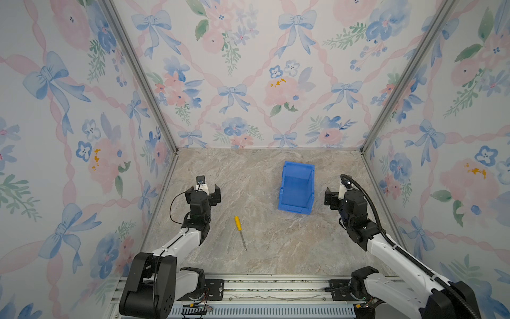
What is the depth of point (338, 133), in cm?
117.3
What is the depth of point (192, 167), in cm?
113.8
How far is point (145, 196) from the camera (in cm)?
95.7
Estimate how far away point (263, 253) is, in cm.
84.5
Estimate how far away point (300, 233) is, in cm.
90.0
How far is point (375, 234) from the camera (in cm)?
57.9
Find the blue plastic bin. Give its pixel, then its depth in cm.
(298, 183), 106.4 cm
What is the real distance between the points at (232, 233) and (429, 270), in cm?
67.8
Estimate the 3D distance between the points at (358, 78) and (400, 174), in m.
0.497
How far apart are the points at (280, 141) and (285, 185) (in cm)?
30.6
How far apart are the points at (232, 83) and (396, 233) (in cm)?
103.9
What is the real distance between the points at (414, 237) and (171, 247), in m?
0.980
